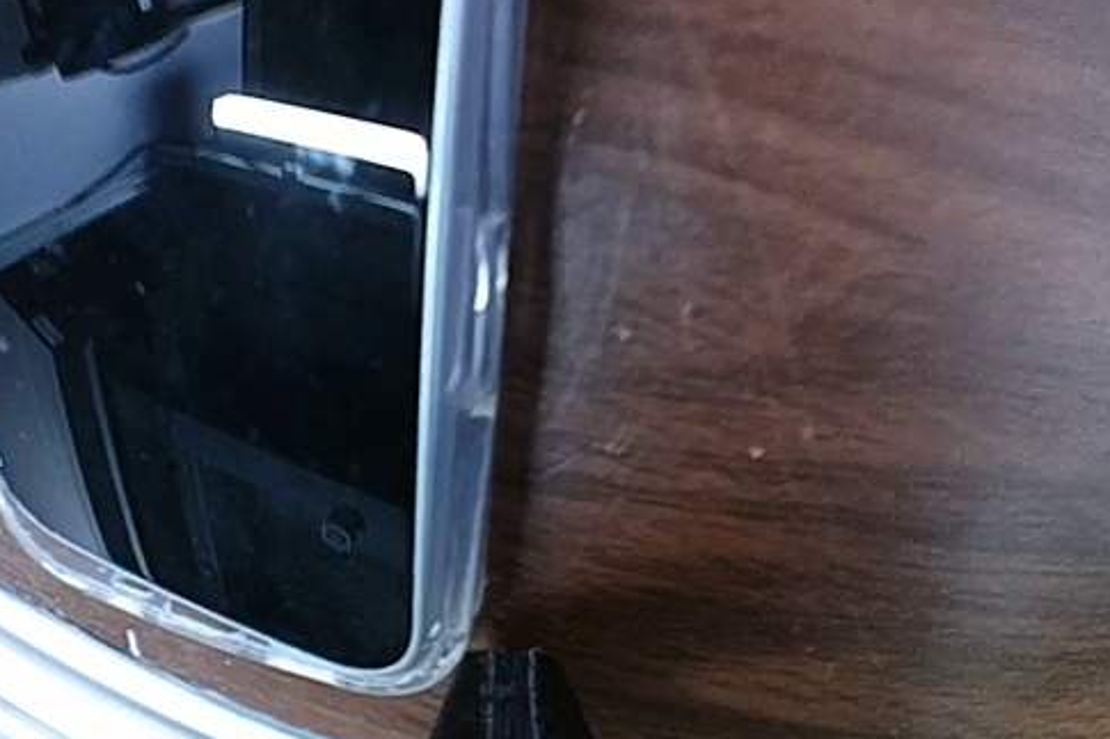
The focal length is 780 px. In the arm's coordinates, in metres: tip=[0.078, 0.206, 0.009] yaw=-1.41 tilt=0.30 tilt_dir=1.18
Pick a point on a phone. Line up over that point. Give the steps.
Phone: at (230, 316)
Spot straight below the gripper: (519, 680)
Error right in the picture ≈ -0.023 m
Error up in the picture ≈ 0.055 m
Picture right, in the arm's axes = (cos(yaw), sin(yaw)) = (cos(-1.41), sin(-1.41)) = (0.160, -0.987)
Picture up, in the arm's axes = (-sin(yaw), cos(yaw)) = (0.987, 0.160)
Move = error right · picture right + error up · picture up = -0.023 · (0.160, -0.987) + 0.055 · (0.987, 0.160) = (0.051, 0.032) m
Goal = tip + move = (0.078, 0.206) + (0.051, 0.032) = (0.129, 0.238) m
Distance to move = √(0.051² + 0.032²) = 0.060 m
Lined up to begin with (within 0.02 m)? 0.060 ≥ 0.02, so no
